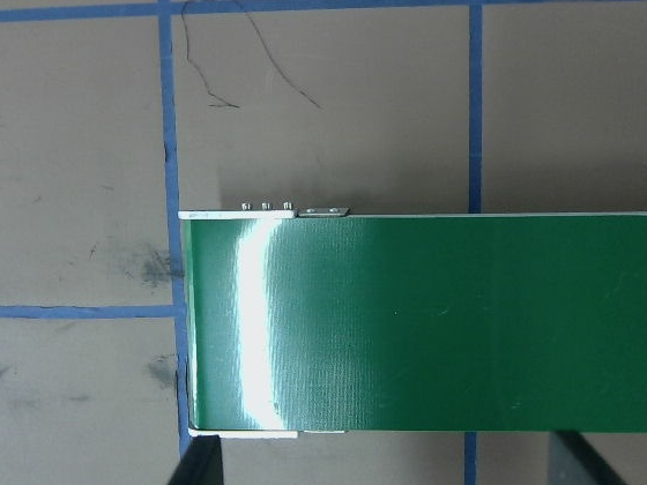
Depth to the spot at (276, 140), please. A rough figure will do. 43 cm
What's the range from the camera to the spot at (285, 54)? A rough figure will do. 42 cm
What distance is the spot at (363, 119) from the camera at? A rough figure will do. 42 cm
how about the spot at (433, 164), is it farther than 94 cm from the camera no
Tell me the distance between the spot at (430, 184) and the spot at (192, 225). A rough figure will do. 19 cm
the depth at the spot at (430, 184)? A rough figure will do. 42 cm
